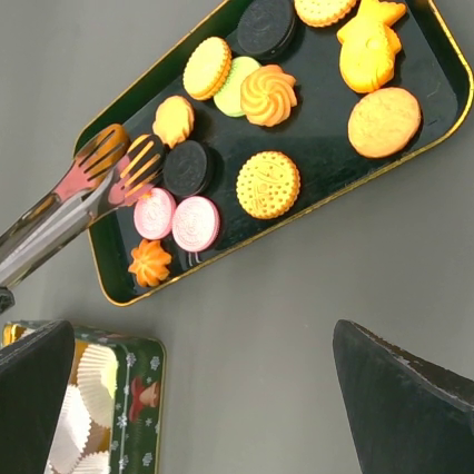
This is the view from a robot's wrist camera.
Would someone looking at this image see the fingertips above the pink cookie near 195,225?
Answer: No.
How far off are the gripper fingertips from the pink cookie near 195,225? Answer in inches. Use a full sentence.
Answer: Measured at the fingertips, my distance to the pink cookie near 195,225 is 8.2 in.
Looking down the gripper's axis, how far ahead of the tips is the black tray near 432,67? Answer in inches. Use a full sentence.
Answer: Along the gripper's pointing direction, the black tray lies ahead of the fingertips by 7.1 in.
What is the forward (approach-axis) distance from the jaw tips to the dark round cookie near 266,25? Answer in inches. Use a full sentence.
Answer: The gripper's remaining advance to be level with the dark round cookie near 266,25 is 10.1 in.
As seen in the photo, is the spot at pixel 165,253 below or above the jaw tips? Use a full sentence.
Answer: The spot at pixel 165,253 appears above the jaw tips in the photo.
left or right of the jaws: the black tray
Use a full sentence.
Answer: The side of the gripper that the black tray is on is the right.
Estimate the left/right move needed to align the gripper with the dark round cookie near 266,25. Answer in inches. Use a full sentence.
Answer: Relative to the jaws, the side-to-side position of the dark round cookie near 266,25 is 1.7 in right.
